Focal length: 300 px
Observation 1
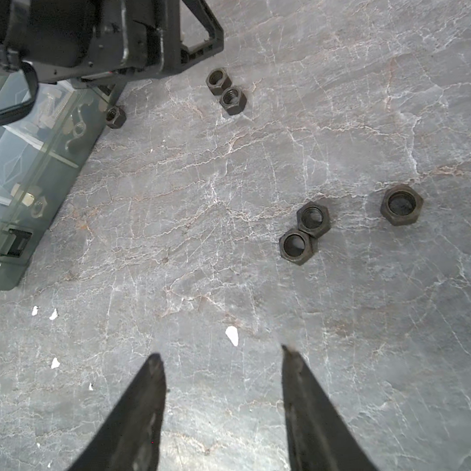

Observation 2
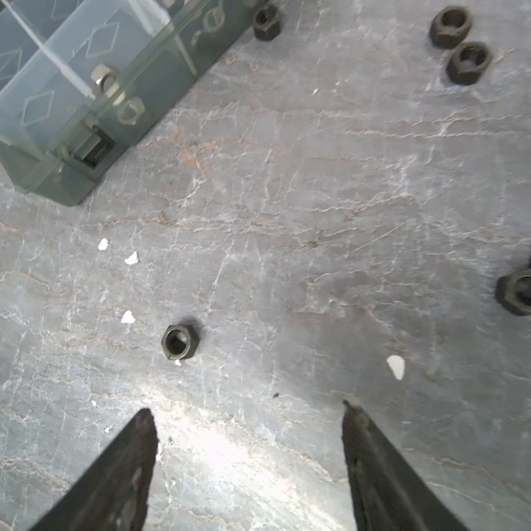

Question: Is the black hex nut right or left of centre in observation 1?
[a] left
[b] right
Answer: [b]

